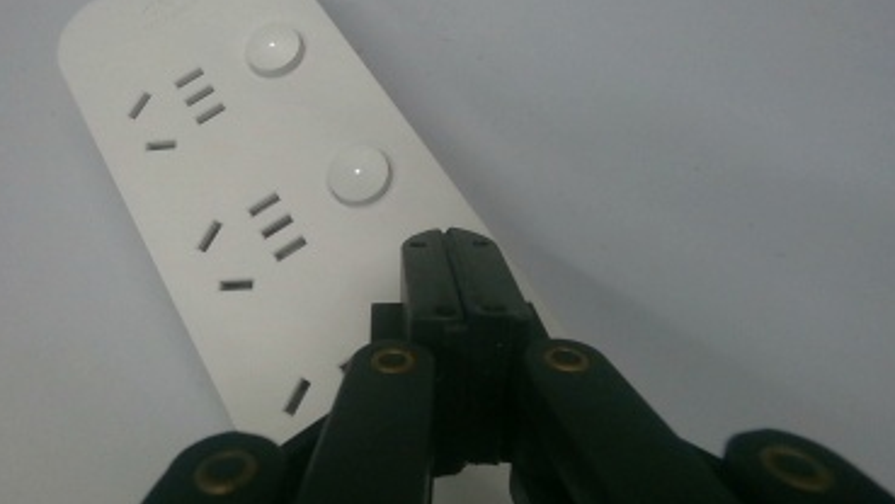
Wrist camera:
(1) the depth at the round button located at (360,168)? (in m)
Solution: I'd estimate 0.118 metres.
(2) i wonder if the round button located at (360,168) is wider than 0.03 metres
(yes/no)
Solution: No
